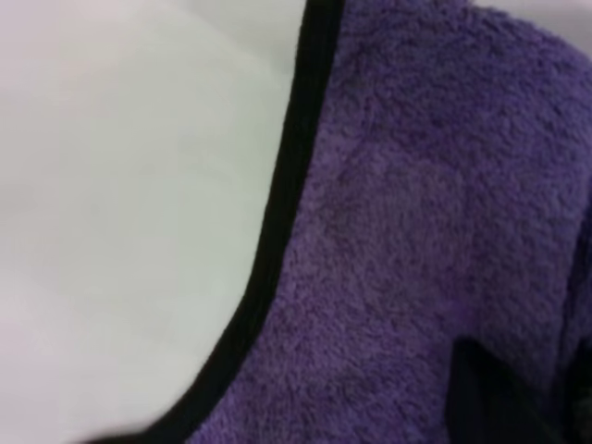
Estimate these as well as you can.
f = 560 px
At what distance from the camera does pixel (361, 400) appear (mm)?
Estimated at 127mm.
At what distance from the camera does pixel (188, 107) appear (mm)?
Estimated at 129mm.
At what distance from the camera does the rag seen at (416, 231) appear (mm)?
Estimated at 119mm.
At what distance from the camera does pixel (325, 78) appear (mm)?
Estimated at 119mm.
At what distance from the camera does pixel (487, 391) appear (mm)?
Estimated at 100mm.
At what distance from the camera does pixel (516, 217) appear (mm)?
Estimated at 114mm.
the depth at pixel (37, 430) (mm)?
The camera is 150mm from pixel (37, 430).
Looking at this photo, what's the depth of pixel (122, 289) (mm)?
139mm or so.
